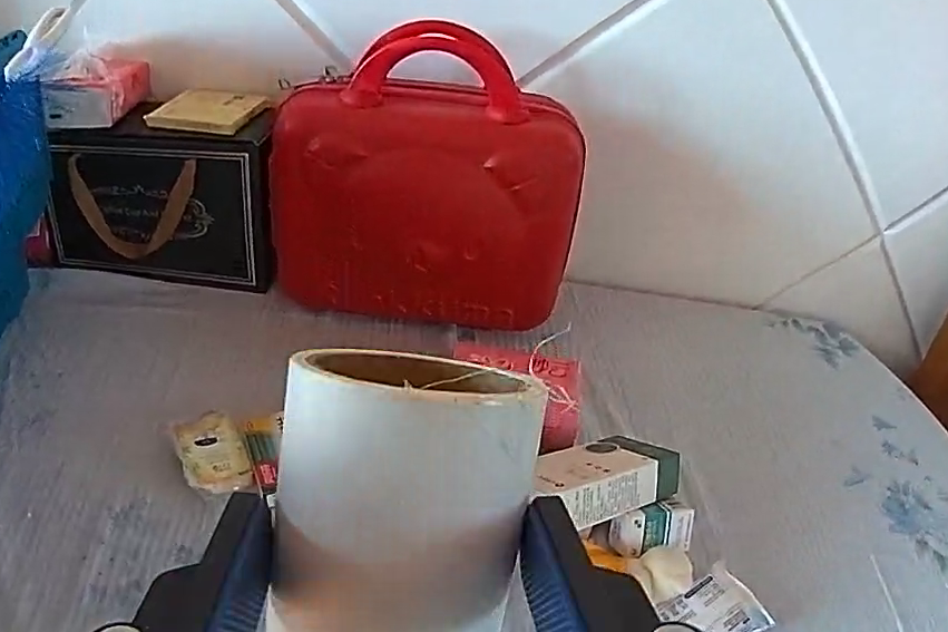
1. What would you say the width of the red case is?
0.291 m
2. Need depth of the red case from the camera.
0.615 m
3. What depth would a depth sensor at the camera report for the white tube?
0.101 m
